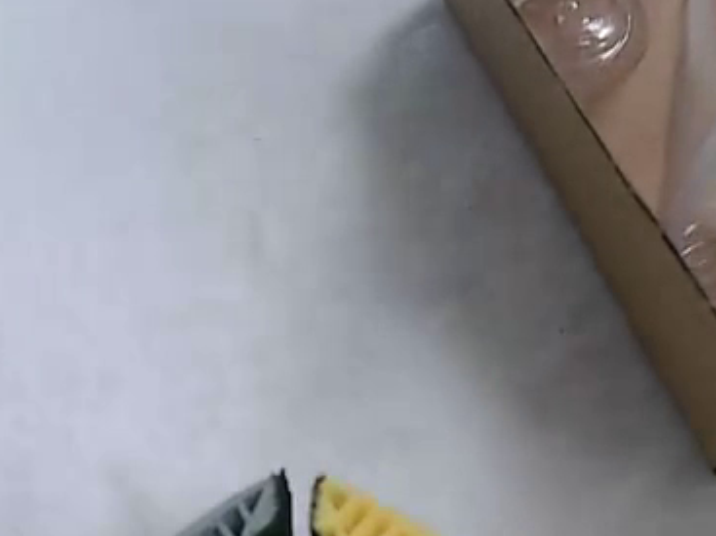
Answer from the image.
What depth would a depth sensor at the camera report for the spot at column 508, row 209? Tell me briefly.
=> I'd say 8.3 inches.
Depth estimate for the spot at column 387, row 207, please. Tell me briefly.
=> It's roughly 8.6 inches from the lens.
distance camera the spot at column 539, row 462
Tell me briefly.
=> Estimated at 7.1 inches.
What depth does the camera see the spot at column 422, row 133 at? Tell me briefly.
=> I'd estimate 9.0 inches.
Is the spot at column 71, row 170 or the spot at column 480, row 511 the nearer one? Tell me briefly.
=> The spot at column 480, row 511, by the look of it.
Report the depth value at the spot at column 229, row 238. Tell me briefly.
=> Close to 8.7 inches.
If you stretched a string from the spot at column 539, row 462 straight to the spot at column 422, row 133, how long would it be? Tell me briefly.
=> Looks like 3.6 inches.
